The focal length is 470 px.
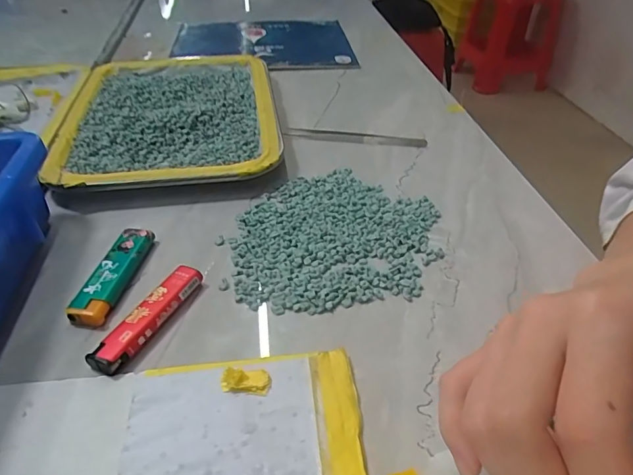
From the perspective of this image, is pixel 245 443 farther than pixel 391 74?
No

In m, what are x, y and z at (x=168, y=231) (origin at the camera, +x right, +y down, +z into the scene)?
(-0.107, -0.004, 0.340)

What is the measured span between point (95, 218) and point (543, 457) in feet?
1.09

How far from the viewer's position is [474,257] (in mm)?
323

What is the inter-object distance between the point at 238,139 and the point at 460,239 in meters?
0.21

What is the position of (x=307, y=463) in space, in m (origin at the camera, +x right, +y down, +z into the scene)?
(-0.004, 0.100, 0.208)

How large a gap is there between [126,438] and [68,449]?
26 mm

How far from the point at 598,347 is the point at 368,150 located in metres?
0.32

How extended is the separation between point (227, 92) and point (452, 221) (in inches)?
10.71

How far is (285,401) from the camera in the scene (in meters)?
0.23

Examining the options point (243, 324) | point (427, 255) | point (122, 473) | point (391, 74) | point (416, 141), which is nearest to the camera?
point (122, 473)

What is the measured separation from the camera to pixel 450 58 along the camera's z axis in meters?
2.00

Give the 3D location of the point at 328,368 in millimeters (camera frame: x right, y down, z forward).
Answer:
(6, 69, 246)

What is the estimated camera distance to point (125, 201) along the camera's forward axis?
360mm

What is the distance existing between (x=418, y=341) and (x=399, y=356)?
0.02 meters

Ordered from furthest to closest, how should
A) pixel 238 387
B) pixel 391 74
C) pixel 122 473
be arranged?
pixel 391 74, pixel 238 387, pixel 122 473

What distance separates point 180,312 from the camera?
0.907 ft

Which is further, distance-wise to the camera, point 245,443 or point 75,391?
point 75,391

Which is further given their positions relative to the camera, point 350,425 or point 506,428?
point 350,425

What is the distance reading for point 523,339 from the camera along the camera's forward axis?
0.16m

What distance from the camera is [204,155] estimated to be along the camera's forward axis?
1.275 ft

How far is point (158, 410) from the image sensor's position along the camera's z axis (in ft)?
0.75

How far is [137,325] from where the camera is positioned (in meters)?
0.26
